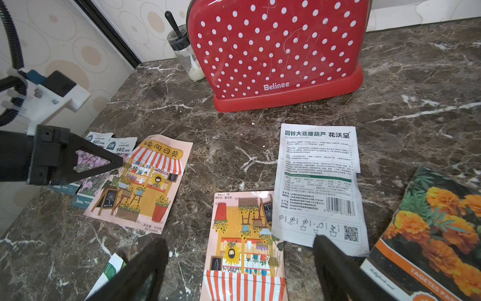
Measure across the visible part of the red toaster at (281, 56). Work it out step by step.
Real size ≈ 24.3 cm
Edges: (196, 56), (358, 56)
Size in the image = 358 - 196 = 162 px
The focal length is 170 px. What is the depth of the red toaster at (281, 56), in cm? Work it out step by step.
Distance from the camera = focal length * real size / size in the image = 170 * 24.3 / 162 = 25.5 cm
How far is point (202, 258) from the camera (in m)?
0.243
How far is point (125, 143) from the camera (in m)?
0.422
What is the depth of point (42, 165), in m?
0.193
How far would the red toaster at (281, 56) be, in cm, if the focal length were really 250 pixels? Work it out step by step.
Distance from the camera = focal length * real size / size in the image = 250 * 24.3 / 162 = 37.5 cm
